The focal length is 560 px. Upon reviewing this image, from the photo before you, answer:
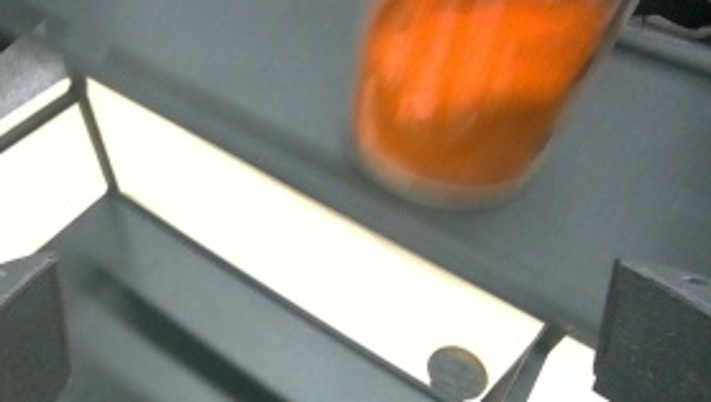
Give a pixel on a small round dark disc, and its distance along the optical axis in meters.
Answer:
(456, 372), 0.528 meters

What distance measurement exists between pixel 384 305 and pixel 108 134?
0.403 metres

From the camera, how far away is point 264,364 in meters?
0.490

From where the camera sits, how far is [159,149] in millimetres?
669

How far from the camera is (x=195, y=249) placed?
1.849 ft

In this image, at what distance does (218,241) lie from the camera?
0.592 m

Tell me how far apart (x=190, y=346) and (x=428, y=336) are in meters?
0.229

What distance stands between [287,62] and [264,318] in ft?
0.820

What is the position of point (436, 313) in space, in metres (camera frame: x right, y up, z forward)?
(0.079, -0.114, 0.570)

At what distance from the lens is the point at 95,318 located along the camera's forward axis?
1.616ft

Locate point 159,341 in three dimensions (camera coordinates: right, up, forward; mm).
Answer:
(-181, -130, 489)

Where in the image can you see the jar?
(484, 62)

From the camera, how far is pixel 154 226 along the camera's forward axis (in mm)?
577

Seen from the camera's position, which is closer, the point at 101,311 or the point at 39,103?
the point at 101,311

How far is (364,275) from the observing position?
0.591 metres

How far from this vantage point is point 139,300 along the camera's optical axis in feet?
1.685

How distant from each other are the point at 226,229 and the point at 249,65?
263 millimetres
